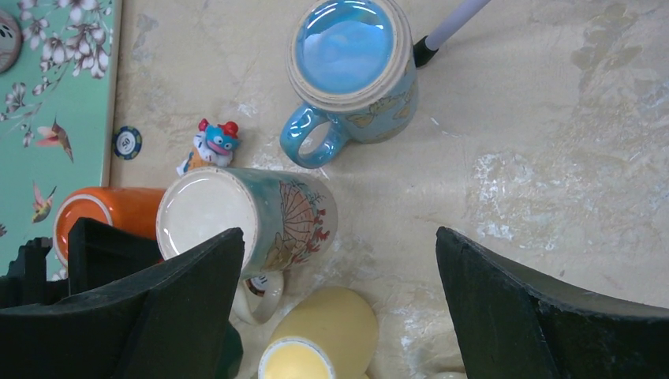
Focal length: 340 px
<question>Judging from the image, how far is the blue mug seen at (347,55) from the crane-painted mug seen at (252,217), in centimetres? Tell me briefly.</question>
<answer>11.6 cm</answer>
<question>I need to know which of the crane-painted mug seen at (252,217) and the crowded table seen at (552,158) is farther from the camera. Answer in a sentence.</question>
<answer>My answer is the crowded table.</answer>
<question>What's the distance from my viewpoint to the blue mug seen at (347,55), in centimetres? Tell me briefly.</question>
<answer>Approximately 21.4 cm.</answer>
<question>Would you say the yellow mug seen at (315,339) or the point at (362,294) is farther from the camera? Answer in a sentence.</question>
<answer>The point at (362,294) sits farther back.</answer>
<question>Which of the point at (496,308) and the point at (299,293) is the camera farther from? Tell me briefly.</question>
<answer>the point at (299,293)</answer>
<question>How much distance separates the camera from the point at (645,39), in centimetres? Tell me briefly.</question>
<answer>Around 27.0 cm.</answer>
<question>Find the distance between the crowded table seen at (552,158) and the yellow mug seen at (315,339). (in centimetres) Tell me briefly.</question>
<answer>Just about 23.9 cm.</answer>
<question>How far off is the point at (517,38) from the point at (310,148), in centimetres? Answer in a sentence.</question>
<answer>The distance is about 20.9 cm.</answer>
